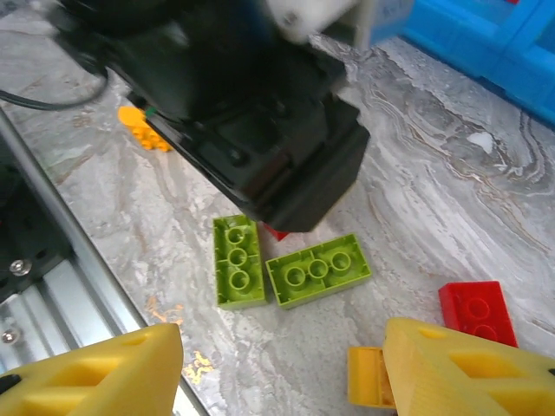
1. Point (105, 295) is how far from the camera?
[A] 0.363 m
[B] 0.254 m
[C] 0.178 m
B
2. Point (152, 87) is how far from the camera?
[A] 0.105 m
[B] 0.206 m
A
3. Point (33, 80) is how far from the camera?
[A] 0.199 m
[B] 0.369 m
B
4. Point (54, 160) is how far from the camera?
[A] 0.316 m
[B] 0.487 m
A
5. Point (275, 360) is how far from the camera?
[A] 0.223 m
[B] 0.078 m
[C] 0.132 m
A
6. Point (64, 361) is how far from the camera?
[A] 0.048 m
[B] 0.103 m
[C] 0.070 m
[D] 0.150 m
C
